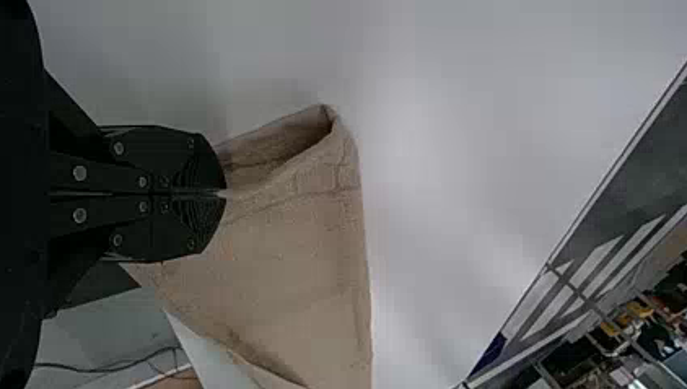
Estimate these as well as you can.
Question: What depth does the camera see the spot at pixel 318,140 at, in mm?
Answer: about 237 millimetres

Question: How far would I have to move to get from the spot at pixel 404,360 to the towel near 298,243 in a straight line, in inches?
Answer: about 18 inches

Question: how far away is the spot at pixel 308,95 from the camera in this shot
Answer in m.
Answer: about 0.21 metres

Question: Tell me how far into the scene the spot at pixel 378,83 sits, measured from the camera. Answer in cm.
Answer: about 23 centimetres

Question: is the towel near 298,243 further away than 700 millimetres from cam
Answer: no

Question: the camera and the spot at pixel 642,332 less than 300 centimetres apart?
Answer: no

